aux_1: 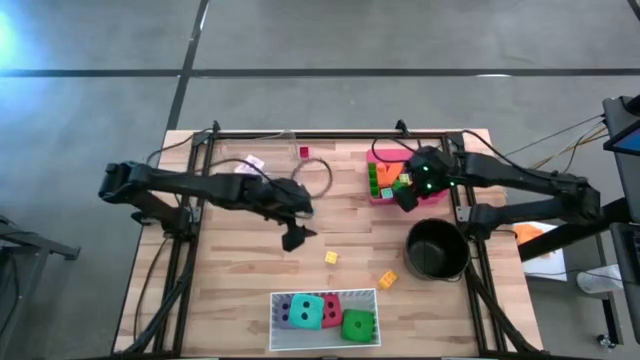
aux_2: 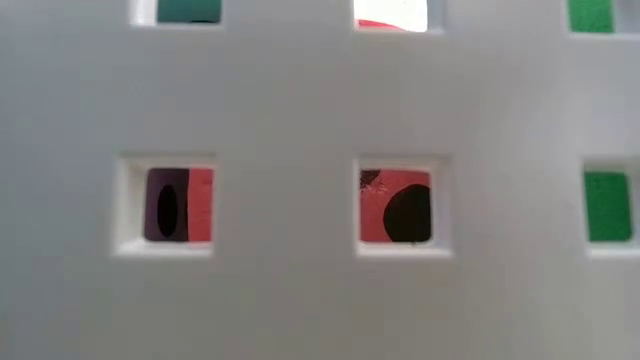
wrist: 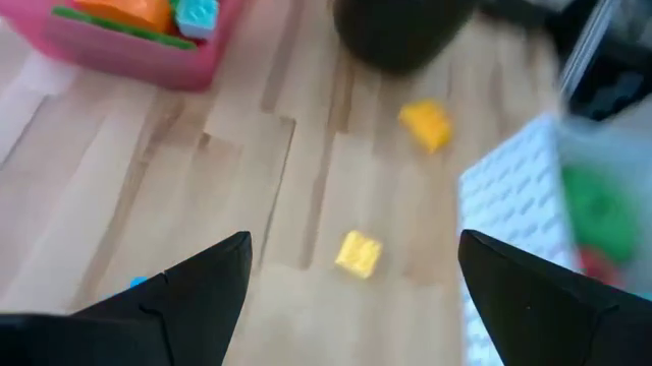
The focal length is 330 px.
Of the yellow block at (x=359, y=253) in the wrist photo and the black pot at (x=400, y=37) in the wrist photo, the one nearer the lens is the yellow block.
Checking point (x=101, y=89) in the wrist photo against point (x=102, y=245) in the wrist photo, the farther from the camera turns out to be point (x=101, y=89) in the wrist photo.
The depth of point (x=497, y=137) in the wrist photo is 16.4 inches.
